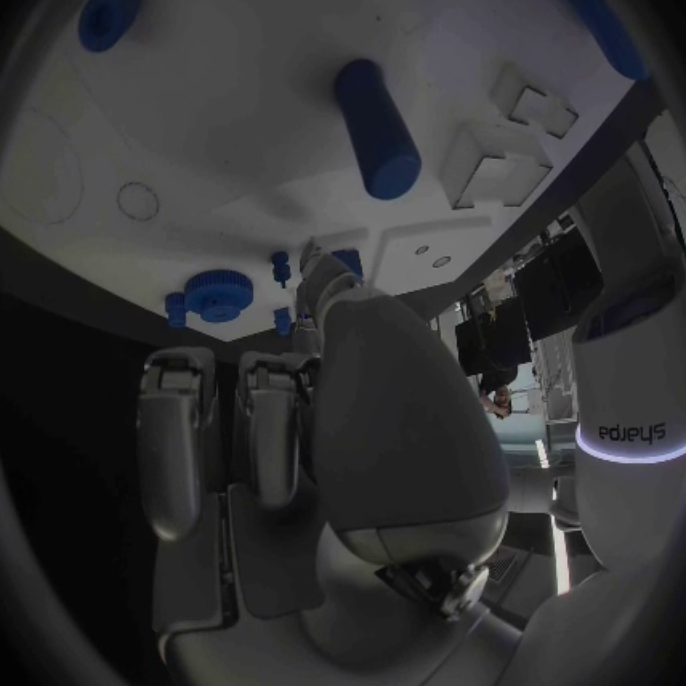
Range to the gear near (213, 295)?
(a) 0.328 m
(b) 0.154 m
(b) 0.154 m
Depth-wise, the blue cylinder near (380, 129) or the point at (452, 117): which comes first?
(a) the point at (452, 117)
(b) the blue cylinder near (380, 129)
(b) the blue cylinder near (380, 129)
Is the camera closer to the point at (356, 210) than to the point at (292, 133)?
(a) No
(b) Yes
(a) No
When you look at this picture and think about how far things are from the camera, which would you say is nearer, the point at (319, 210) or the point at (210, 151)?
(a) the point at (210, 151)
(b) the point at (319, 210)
(a) the point at (210, 151)
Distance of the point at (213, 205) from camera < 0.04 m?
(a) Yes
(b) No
(b) No
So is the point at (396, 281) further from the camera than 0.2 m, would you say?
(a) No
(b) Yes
(b) Yes
